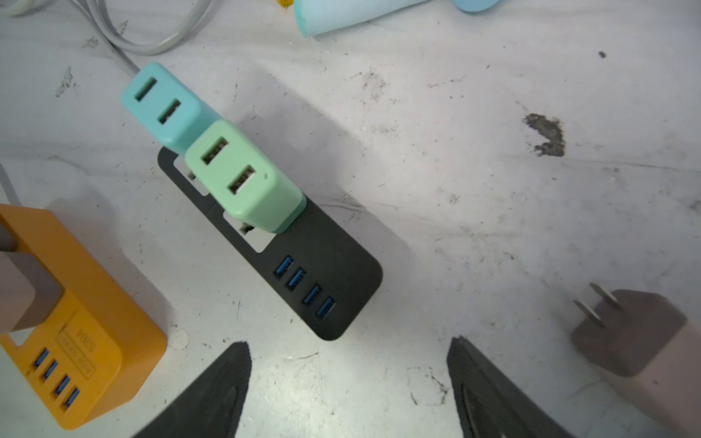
Between the green plug near x=243, y=178 and the image centre, which has the smaller pixel x-coordinate, the centre or the object?
=> The object
As a shutter curtain closes across the frame starting from the right, which is hidden last, the orange socket strip near x=76, y=322 or the green plug near x=243, y=178?
=> The orange socket strip
For someone behind the camera facing the same way, is the loose brownish-pink plug near x=637, y=338 on their left-hand side?
=> No
Shifting the gripper to the camera's right: is that moving closer to the light blue plug near x=163, y=102?
=> No
If the gripper closed right now aiming at the light blue plug near x=163, y=102, on which side of the light blue plug near x=163, y=102, from the camera's view, would the gripper close, left or right?
=> Right
Is this statement true or false: the black socket strip near x=341, y=265 is not to the left of the loose brownish-pink plug near x=637, y=338?
=> False
